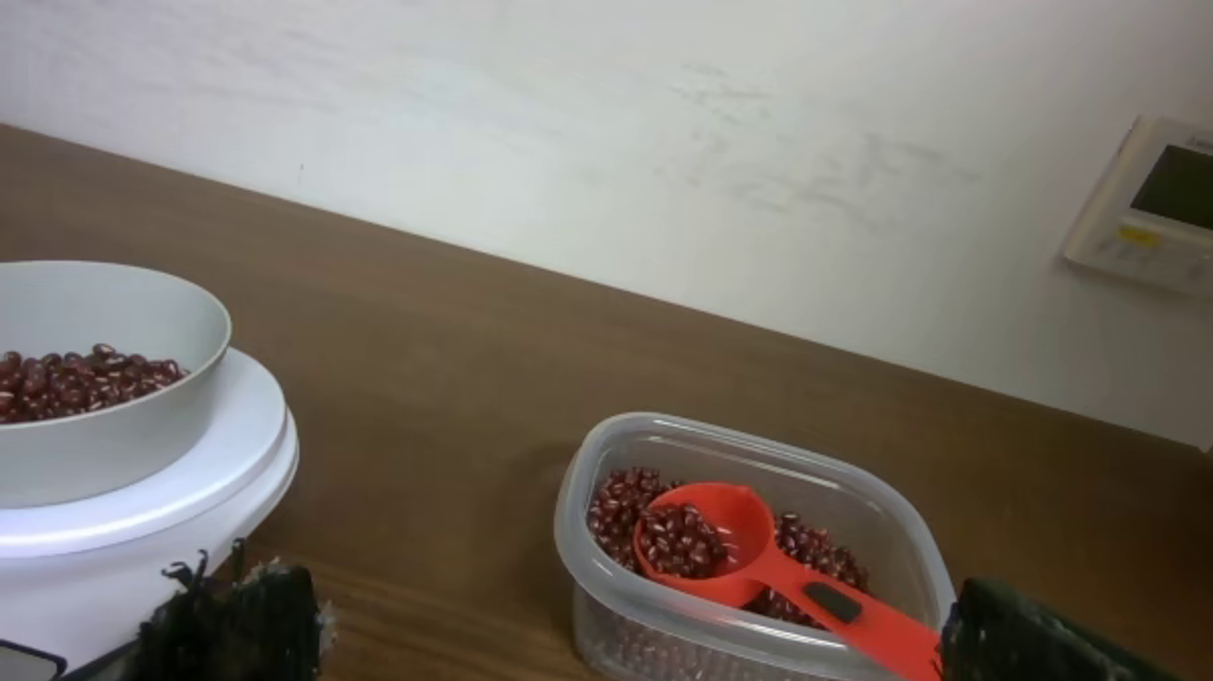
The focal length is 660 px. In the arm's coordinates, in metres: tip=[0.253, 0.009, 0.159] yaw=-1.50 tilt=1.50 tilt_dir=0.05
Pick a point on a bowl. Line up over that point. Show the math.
Bowl: pixel (73, 304)
Going straight down, the gripper lands: below the image
Gap right in the image ≈ -0.237 m
Gap up in the image ≈ 0.199 m
Image right, in the arm's axes = (cos(yaw), sin(yaw)) = (cos(-1.50), sin(-1.50)) = (0.071, -0.997)
Image up, in the arm's axes = (-sin(yaw), cos(yaw)) = (0.997, 0.071)
Move = gap right × image right + gap up × image up = -0.237 × (0.071, -0.997) + 0.199 × (0.997, 0.071) = (0.182, 0.250) m
New position = tip + move = (0.253, 0.009) + (0.182, 0.250) = (0.435, 0.259) m
Length of the move = √(0.182² + 0.250²) = 0.309 m
Lined up already (within 0.02 m)? 0.309 ≥ 0.02, so no
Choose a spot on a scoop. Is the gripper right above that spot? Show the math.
Scoop: pixel (878, 629)
Going straight down, the gripper lands: below the image
Gap right in the image ≈ 0.103 m
Gap up in the image ≈ 0.084 m
Image right, in the arm's axes = (cos(yaw), sin(yaw)) = (cos(-1.50), sin(-1.50)) = (0.071, -0.997)
Image up, in the arm's axes = (-sin(yaw), cos(yaw)) = (0.997, 0.071)
Move = gap right × image right + gap up × image up = 0.103 × (0.071, -0.997) + 0.084 × (0.997, 0.071) = (0.091, -0.097) m
New position = tip + move = (0.253, 0.009) + (0.091, -0.097) = (0.344, -0.088) m
Length of the move = √(0.091² + (-0.097)²) = 0.133 m
Lined up (within 0.02 m)? 0.133 ≥ 0.02, so no
